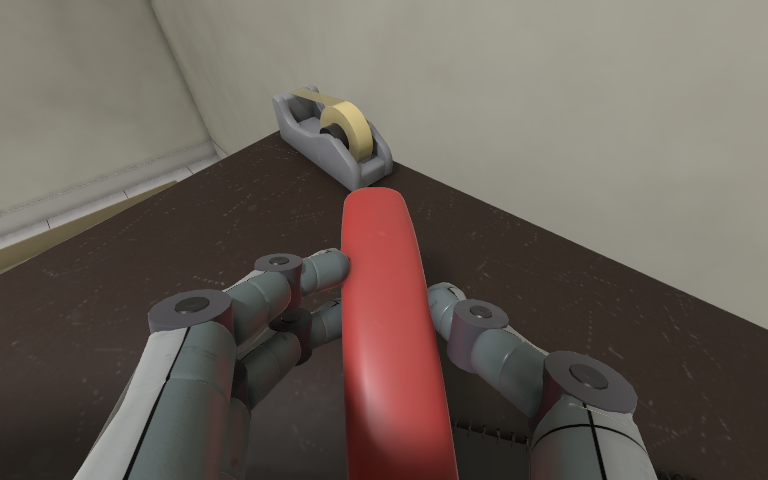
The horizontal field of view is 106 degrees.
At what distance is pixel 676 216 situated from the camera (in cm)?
29.3

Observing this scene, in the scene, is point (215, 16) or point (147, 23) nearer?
point (215, 16)

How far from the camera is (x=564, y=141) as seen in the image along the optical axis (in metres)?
0.332

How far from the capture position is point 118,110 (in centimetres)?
126.4

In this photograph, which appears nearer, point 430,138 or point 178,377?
point 178,377

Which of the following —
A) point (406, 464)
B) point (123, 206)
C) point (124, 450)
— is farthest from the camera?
point (123, 206)

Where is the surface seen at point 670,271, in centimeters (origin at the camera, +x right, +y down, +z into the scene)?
(31.7, 3.5, 32.3)

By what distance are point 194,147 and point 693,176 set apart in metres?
1.876

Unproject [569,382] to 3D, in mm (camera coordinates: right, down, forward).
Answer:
(45, 35, 71)

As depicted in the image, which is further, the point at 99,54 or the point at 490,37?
the point at 99,54

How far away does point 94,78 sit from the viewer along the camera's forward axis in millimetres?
1160

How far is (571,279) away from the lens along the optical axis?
0.256 meters

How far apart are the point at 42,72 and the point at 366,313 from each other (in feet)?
5.524

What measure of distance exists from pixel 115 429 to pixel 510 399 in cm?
8.8

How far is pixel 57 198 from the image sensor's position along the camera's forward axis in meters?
1.283

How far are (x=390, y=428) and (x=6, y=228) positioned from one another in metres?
1.950

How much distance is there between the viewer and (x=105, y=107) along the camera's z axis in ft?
4.036

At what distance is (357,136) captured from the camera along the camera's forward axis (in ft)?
0.956

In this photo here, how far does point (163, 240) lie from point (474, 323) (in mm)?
288

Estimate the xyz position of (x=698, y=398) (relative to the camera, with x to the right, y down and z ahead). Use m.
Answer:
(0.212, 0.107, 0.197)

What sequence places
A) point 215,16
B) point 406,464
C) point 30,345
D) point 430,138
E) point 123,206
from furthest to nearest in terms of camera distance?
point 123,206 → point 215,16 → point 430,138 → point 30,345 → point 406,464

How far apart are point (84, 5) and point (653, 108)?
1685 millimetres

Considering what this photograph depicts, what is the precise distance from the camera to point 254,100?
90.7cm
